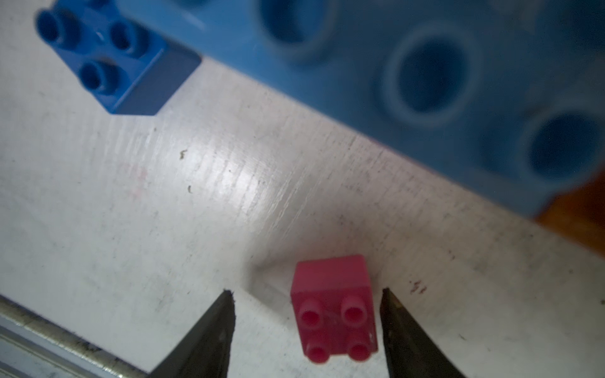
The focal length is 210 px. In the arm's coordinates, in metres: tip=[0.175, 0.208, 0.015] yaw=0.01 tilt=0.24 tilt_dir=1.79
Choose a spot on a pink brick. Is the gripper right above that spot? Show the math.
Pink brick: pixel (333, 307)
Where the gripper would land: (309, 305)
Error right in the picture ≈ 0.010 m
Error up in the picture ≈ 0.009 m
Picture right, in the arm's axes = (cos(yaw), sin(yaw)) = (cos(0.01), sin(0.01)) = (1.000, 0.010)
Picture up, in the arm's axes = (-sin(yaw), cos(yaw)) = (-0.010, 1.000)
Move = error right * picture right + error up * picture up = 0.010 * (1.000, 0.010) + 0.009 * (-0.010, 1.000) = (0.010, 0.009) m
Target = tip + move = (0.175, 0.208) + (0.010, 0.009) = (0.185, 0.217) m
Length of the move = sqrt(0.010^2 + 0.009^2) = 0.013 m
Lined up (within 0.02 m)? 0.013 < 0.02, so yes
